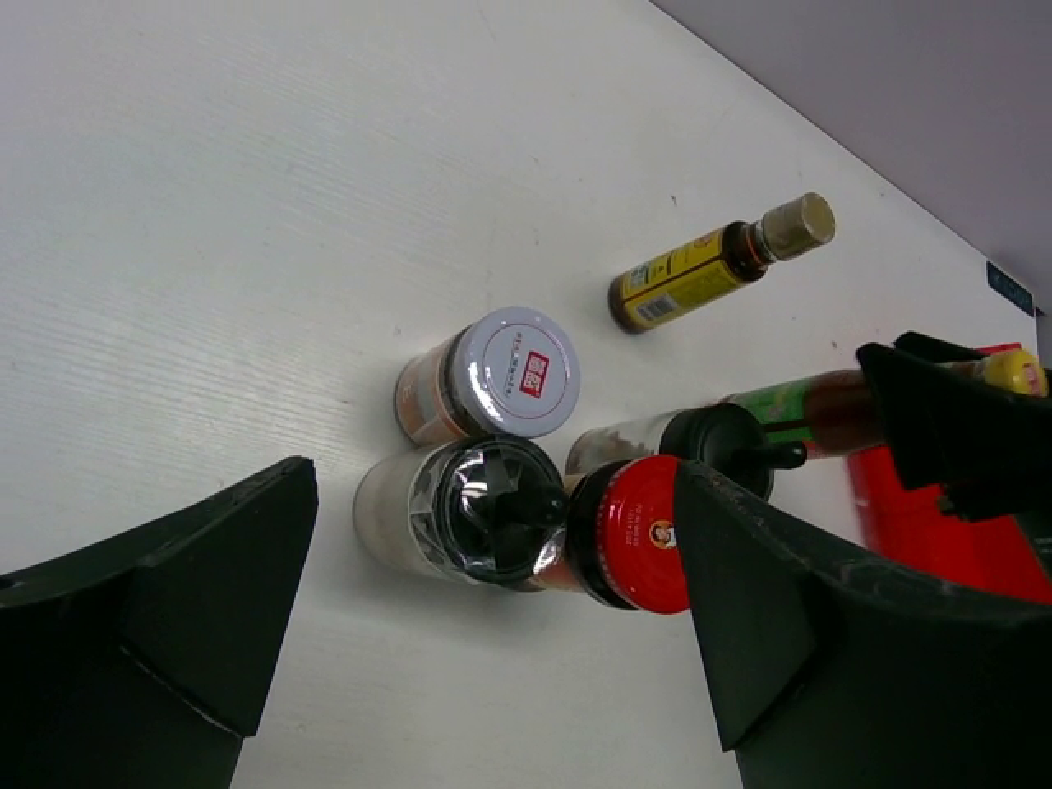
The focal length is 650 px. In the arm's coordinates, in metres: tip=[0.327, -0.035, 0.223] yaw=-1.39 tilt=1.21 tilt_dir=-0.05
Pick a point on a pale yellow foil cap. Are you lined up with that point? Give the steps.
Pale yellow foil cap: at (1013, 370)
Spot straight below the gripper: (289, 525)
Error right in the image ≈ 0.293 m
Error up in the image ≈ 0.074 m
Image right, in the arm's axes = (cos(yaw), sin(yaw)) = (cos(-1.39), sin(-1.39)) = (0.180, -0.984)
Image up, in the arm's axes = (-sin(yaw), cos(yaw)) = (0.984, 0.180)
Move = error right · image right + error up · image up = 0.293 · (0.180, -0.984) + 0.074 · (0.984, 0.180) = (0.126, -0.275) m
New position = tip + move = (0.327, -0.035) + (0.126, -0.275) = (0.453, -0.310) m
Length of the move = √(0.126² + (-0.275)²) = 0.302 m
Lined up (within 0.02 m)? 0.302 ≥ 0.02, so no
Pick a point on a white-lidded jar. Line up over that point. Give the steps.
White-lidded jar: at (505, 377)
Spot straight below the gripper: (289, 525)
Error right in the image ≈ 0.066 m
Error up in the image ≈ 0.062 m
Image right, in the arm's axes = (cos(yaw), sin(yaw)) = (cos(-1.39), sin(-1.39)) = (0.180, -0.984)
Image up, in the arm's axes = (-sin(yaw), cos(yaw)) = (0.984, 0.180)
Move = error right · image right + error up · image up = 0.066 · (0.180, -0.984) + 0.062 · (0.984, 0.180) = (0.073, -0.054) m
New position = tip + move = (0.327, -0.035) + (0.073, -0.054) = (0.400, -0.089) m
Length of the move = √(0.073² + (-0.054)²) = 0.091 m
Lined up already (within 0.02 m)? 0.091 ≥ 0.02, so no
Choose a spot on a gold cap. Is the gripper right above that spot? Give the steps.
Gold cap: at (801, 222)
Spot straight below the gripper: (289, 525)
Error right in the image ≈ 0.204 m
Error up in the image ≈ 0.150 m
Image right, in the arm's axes = (cos(yaw), sin(yaw)) = (cos(-1.39), sin(-1.39)) = (0.180, -0.984)
Image up, in the arm's axes = (-sin(yaw), cos(yaw)) = (0.984, 0.180)
Move = error right · image right + error up · image up = 0.204 · (0.180, -0.984) + 0.150 · (0.984, 0.180) = (0.184, -0.174) m
New position = tip + move = (0.327, -0.035) + (0.184, -0.174) = (0.511, -0.209) m
Length of the move = √(0.184² + (-0.174)²) = 0.253 m
Lined up (within 0.02 m)? 0.253 ≥ 0.02, so no
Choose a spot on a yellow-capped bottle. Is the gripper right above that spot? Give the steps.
Yellow-capped bottle: at (729, 258)
Spot straight below the gripper: (289, 525)
Error right in the image ≈ 0.202 m
Error up in the image ≈ 0.149 m
Image right, in the arm's axes = (cos(yaw), sin(yaw)) = (cos(-1.39), sin(-1.39)) = (0.180, -0.984)
Image up, in the arm's axes = (-sin(yaw), cos(yaw)) = (0.984, 0.180)
Move = error right · image right + error up · image up = 0.202 · (0.180, -0.984) + 0.149 · (0.984, 0.180) = (0.183, -0.172) m
New position = tip + move = (0.327, -0.035) + (0.183, -0.172) = (0.510, -0.207) m
Length of the move = √(0.183² + (-0.172)²) = 0.251 m
Lined up (within 0.02 m)? 0.251 ≥ 0.02, so no
